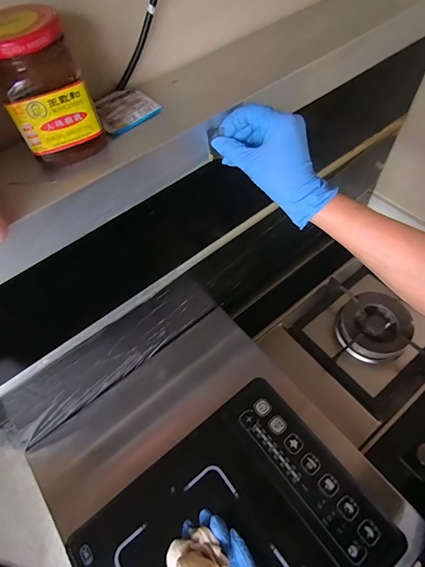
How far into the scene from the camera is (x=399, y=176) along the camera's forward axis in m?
0.815

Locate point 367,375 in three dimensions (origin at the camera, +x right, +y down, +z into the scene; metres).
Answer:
(0.341, 0.202, 0.745)

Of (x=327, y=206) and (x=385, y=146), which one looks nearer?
(x=327, y=206)

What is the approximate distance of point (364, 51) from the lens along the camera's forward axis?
0.463m

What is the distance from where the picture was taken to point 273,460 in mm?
480

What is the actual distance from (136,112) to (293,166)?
17.5 cm

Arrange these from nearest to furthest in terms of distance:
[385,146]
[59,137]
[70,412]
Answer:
[59,137], [70,412], [385,146]

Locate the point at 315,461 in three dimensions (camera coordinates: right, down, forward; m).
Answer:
(0.145, 0.250, 0.477)

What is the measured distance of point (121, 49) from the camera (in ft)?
1.168

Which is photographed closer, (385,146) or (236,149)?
(236,149)

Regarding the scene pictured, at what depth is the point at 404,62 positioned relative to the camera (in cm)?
62.6

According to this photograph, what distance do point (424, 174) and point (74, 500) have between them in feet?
3.134

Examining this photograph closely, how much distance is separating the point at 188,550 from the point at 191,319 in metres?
0.373

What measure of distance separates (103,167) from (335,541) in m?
0.524

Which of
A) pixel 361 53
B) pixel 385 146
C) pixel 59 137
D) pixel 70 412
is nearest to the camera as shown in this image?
pixel 59 137

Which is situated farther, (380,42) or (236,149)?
(380,42)

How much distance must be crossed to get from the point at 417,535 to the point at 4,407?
0.585 meters

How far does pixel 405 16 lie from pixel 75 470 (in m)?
0.880

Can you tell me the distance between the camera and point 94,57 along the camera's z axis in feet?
1.150

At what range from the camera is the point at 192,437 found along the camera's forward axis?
19.52 inches

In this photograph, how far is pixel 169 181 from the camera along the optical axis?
1.244ft

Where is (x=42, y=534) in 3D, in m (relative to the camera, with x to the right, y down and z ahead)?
(-0.284, 0.420, 0.568)

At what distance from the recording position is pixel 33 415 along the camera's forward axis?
50.9 cm
